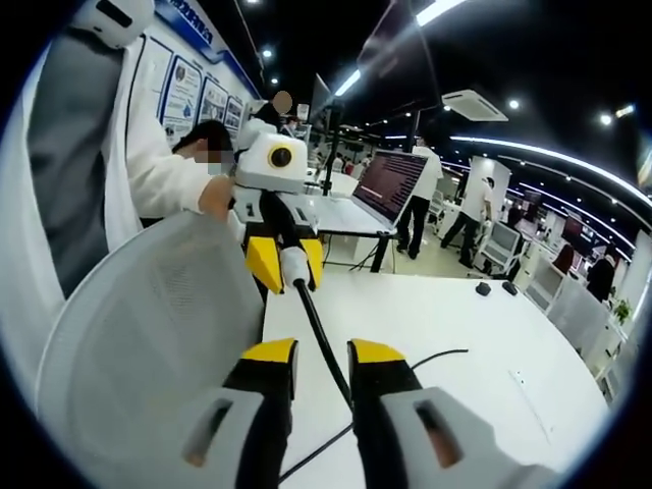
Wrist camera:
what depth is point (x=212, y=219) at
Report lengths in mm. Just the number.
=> 314
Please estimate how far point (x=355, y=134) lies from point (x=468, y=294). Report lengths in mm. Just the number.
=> 4897
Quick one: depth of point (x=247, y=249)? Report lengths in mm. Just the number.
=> 168
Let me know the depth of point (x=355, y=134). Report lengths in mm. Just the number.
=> 4627
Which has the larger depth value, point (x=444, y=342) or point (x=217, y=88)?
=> point (x=217, y=88)
